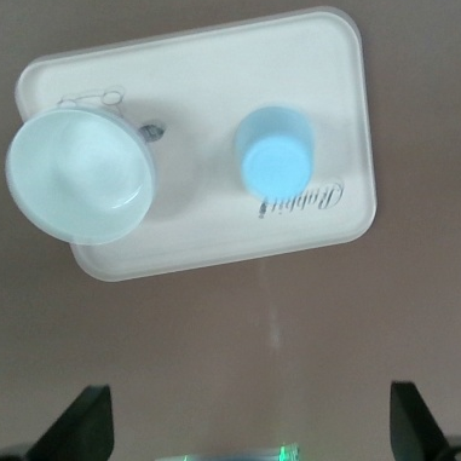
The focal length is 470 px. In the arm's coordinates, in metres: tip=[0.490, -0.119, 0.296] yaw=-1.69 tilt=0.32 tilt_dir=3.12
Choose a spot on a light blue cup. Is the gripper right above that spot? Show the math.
Light blue cup: at (275, 137)
Spot straight below the gripper: (260, 182)
Offset right in the picture: about 0.013 m
Offset up in the picture: about 0.035 m
Picture right, in the arm's axes = (cos(yaw), sin(yaw)) = (cos(-1.69), sin(-1.69)) = (-0.119, -0.993)
Picture up, in the arm's axes = (-sin(yaw), cos(yaw)) = (0.993, -0.119)
Move = offset right * picture right + offset up * picture up = 0.013 * (-0.119, -0.993) + 0.035 * (0.993, -0.119) = (0.033, -0.017) m
Target = tip + move = (0.490, -0.119) + (0.033, -0.017) = (0.523, -0.136) m
Distance to move = sqrt(0.033^2 + (-0.017)^2) = 0.037 m
Lined up (within 0.02 m)? 0.037 >= 0.02, so no
